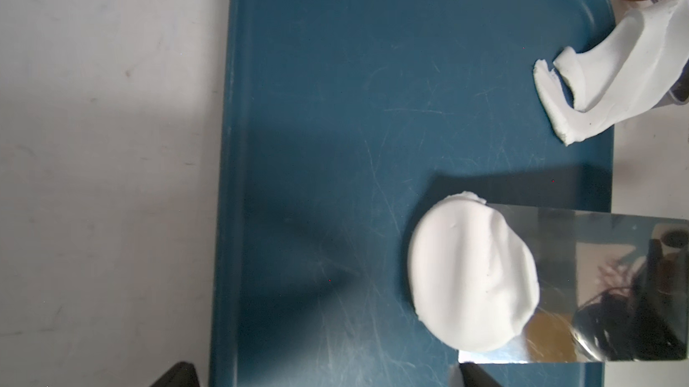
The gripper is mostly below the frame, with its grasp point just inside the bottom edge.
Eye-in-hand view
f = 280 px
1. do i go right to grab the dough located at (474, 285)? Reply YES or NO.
YES
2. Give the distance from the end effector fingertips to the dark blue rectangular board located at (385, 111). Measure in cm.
10.7
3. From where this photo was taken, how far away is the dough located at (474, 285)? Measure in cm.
13.5
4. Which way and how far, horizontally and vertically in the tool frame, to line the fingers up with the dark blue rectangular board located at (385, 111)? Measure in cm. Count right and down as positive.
[2.7, -6.9]
